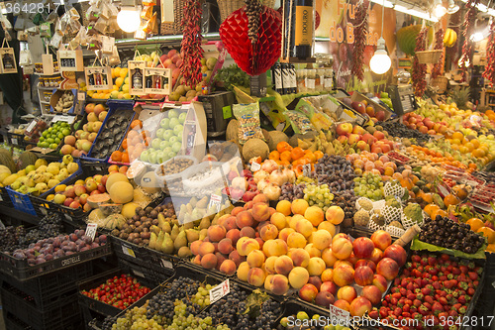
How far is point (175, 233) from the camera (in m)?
2.82
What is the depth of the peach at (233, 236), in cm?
255.7
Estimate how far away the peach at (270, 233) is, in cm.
245.3
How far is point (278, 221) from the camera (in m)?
2.57
